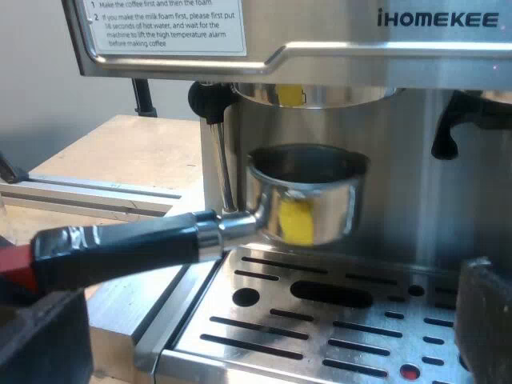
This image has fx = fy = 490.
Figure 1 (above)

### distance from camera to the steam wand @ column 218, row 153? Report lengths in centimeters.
34.6 centimeters

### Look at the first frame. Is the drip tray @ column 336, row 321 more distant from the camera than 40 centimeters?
Nope

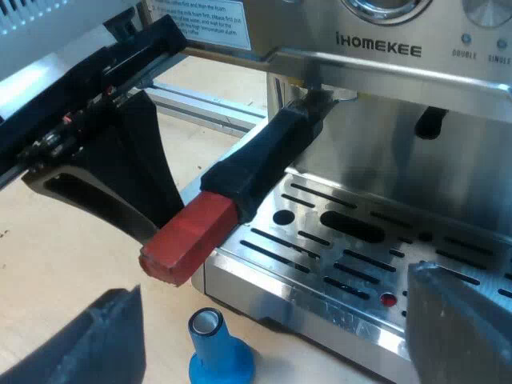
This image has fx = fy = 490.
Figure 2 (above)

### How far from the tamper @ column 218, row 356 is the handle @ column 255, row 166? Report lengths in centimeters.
16.1 centimeters

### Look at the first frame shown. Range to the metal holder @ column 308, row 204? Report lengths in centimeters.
23.3 centimeters

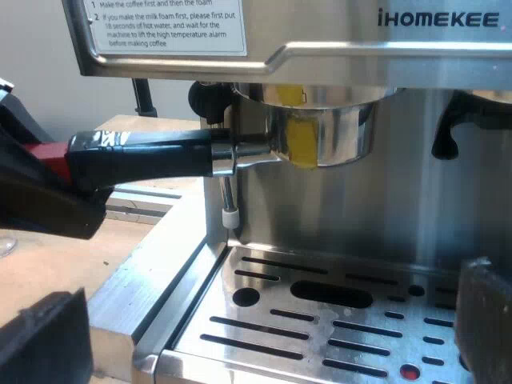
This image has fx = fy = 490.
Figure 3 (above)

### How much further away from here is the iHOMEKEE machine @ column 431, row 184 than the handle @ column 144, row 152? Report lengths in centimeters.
7.1 centimeters

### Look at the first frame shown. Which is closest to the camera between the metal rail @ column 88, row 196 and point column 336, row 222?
Point column 336, row 222

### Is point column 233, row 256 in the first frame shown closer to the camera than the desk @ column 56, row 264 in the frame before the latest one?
Yep

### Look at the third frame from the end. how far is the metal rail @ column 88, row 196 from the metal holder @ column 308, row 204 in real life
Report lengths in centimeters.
38.1 centimeters

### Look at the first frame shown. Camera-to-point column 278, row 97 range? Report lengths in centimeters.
21.9 centimeters

